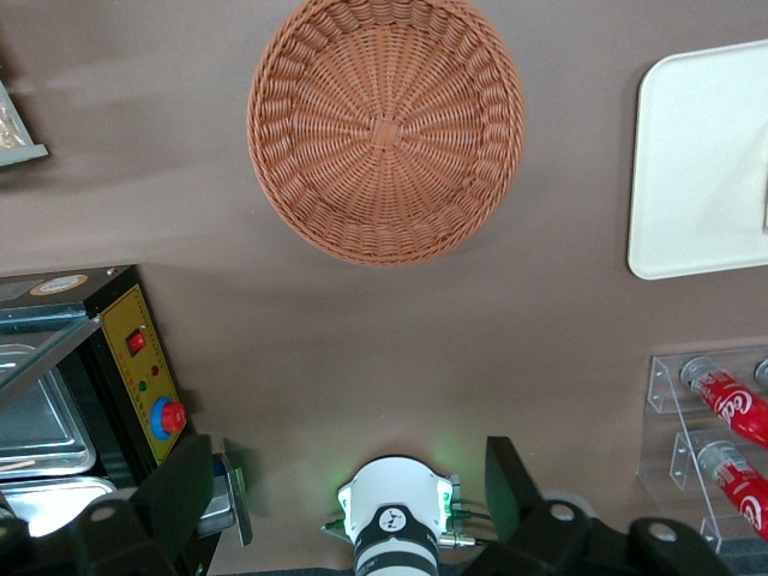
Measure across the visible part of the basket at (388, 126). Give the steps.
Physical size: about 28.9 cm
Edges: (249, 133), (523, 133)
Apparent size = 523 - 249 = 274 px
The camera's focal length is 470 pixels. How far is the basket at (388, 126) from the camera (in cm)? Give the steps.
Distance from the camera = focal length * physical size / apparent size = 470 * 28.9 / 274 = 49.6 cm
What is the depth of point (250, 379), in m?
0.69
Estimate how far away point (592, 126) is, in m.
0.54
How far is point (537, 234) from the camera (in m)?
0.59
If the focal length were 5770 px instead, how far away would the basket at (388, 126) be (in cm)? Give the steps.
Distance from the camera = focal length * physical size / apparent size = 5770 * 28.9 / 274 = 608.6 cm
